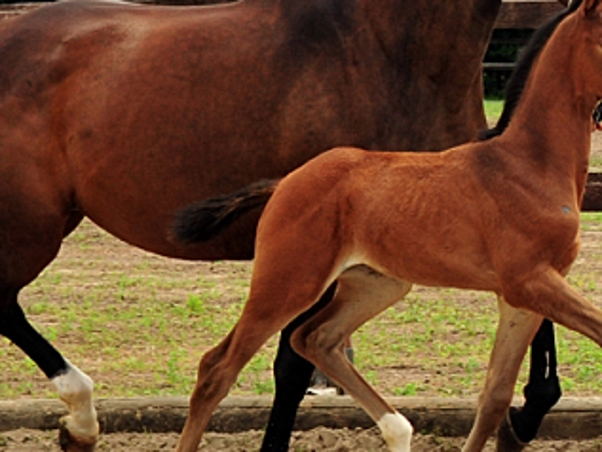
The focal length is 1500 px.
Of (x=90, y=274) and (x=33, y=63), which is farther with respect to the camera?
(x=90, y=274)

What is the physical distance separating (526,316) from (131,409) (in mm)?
1855

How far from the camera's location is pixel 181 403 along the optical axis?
559 centimetres

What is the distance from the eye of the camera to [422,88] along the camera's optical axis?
15.7ft

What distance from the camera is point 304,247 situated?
13.7 feet

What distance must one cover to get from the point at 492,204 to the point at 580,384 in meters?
2.08

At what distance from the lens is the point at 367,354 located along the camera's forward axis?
678 cm

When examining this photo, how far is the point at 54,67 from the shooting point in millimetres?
5093

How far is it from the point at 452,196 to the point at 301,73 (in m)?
0.85

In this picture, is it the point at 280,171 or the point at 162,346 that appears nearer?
the point at 280,171

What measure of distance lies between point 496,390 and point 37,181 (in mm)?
1748

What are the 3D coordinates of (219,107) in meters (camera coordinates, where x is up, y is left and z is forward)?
(0.38, 0.26, 4.88)

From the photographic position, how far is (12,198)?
5.08 metres

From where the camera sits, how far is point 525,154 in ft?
13.8

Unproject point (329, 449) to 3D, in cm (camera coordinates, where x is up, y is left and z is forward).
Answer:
(-79, -10, 531)

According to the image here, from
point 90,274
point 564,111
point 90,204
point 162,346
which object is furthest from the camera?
point 90,274

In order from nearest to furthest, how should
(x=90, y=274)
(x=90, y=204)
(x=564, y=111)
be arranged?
(x=564, y=111)
(x=90, y=204)
(x=90, y=274)

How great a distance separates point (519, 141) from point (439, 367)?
240 centimetres

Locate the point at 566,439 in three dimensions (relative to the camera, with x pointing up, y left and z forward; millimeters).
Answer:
(-765, -951, 5339)

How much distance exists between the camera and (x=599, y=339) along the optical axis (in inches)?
157

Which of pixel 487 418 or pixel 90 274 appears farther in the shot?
pixel 90 274

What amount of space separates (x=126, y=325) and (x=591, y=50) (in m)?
4.06

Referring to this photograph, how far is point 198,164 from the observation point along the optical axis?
193 inches
